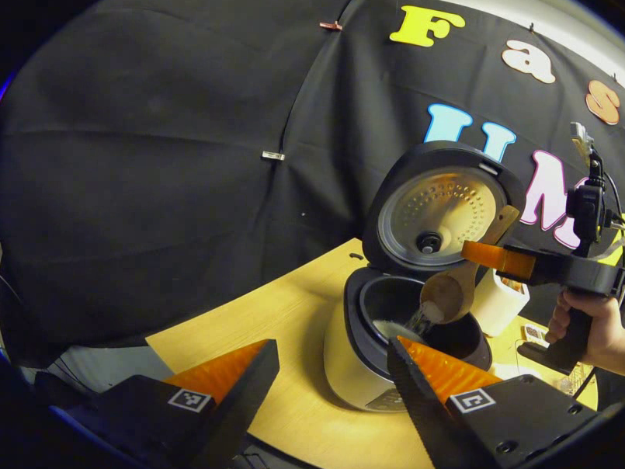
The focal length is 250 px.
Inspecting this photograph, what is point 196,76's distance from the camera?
0.486 meters

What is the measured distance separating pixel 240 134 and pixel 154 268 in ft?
1.828

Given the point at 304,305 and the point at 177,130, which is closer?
the point at 304,305

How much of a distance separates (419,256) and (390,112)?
683 millimetres

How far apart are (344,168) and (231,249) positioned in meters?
0.555

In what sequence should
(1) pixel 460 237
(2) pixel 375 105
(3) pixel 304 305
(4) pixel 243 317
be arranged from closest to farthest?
(1) pixel 460 237
(4) pixel 243 317
(3) pixel 304 305
(2) pixel 375 105

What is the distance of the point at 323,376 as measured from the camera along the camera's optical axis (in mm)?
326

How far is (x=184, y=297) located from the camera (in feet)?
2.658

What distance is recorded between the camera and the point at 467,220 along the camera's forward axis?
0.324 meters

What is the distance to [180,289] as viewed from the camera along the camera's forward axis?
0.783m

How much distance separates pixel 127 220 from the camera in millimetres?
537

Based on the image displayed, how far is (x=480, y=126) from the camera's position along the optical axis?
0.625m

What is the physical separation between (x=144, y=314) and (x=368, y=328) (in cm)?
79.3

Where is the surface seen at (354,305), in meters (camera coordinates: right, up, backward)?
(0.053, -0.105, -0.306)

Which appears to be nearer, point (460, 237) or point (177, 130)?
point (460, 237)

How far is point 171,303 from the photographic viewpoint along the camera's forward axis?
762 mm

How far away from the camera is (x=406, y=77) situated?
0.701 meters

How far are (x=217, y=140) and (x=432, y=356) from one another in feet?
2.553

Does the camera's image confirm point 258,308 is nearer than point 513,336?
Yes

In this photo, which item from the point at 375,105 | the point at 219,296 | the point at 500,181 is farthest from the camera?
the point at 219,296

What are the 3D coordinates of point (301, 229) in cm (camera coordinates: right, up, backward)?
(-4.4, 2.3, -98.5)

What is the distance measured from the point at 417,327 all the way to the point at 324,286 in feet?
0.797

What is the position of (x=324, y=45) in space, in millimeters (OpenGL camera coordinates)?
(20, 900, -751)
